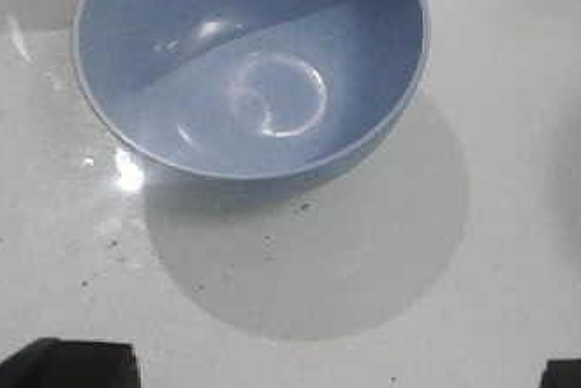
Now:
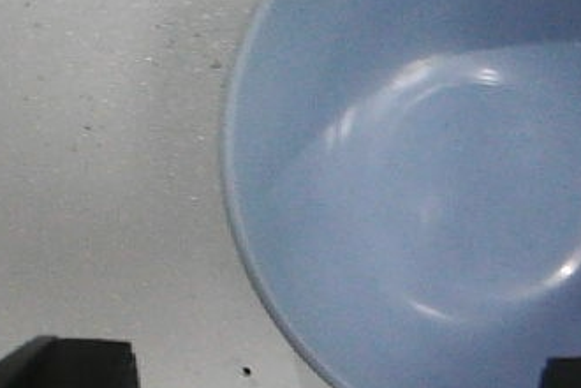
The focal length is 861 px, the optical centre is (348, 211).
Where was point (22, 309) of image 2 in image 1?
out of view
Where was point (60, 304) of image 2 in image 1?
out of view
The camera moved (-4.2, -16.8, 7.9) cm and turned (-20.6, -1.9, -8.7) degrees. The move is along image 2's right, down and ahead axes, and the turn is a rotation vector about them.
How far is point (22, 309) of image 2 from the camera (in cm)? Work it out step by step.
In image 1: out of view, so can't triangulate
Estimated depth ≈ 25.3 cm
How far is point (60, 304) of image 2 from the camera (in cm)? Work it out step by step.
In image 1: out of view, so can't triangulate
Estimated depth ≈ 25.4 cm
